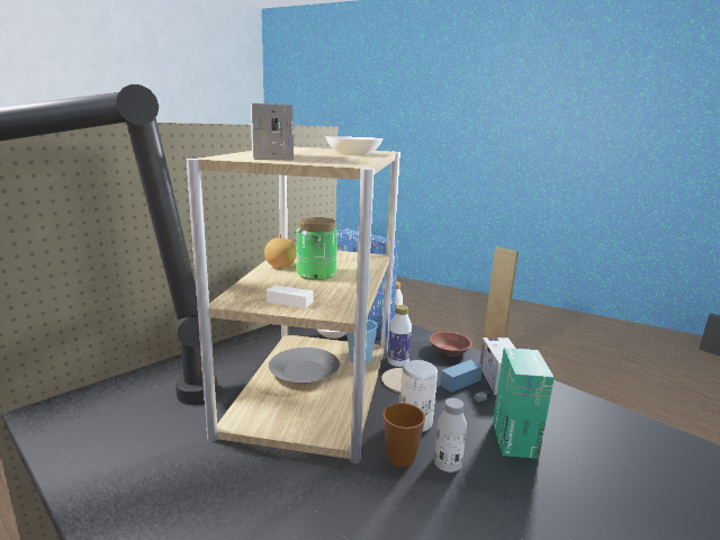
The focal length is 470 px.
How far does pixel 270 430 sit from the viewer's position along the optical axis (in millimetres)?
848

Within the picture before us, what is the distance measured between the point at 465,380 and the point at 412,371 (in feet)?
0.77

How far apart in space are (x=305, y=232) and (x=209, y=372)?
306 millimetres

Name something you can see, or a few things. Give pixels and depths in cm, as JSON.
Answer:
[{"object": "plate", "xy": [304, 365], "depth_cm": 106.9}, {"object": "bowl", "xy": [353, 145], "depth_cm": 85.9}, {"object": "block", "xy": [460, 375], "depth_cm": 102.2}, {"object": "box", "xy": [272, 132], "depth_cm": 71.6}]

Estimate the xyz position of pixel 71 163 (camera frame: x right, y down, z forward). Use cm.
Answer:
(-58.2, -21.4, 94.1)

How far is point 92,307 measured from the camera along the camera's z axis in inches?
40.83

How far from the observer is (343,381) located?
1.01m

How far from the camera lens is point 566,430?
90.7cm

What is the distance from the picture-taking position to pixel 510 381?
80.8cm

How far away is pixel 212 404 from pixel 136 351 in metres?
0.43

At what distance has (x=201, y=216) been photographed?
71.8 centimetres

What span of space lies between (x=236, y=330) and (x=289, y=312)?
2.056 feet

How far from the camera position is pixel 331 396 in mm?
959

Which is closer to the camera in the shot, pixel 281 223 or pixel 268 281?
pixel 268 281

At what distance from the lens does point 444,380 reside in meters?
1.03

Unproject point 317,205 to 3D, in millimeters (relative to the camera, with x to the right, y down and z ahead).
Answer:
(-130, -200, 1444)

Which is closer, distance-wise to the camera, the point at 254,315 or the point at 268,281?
the point at 254,315

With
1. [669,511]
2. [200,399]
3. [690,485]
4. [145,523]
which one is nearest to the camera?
[145,523]
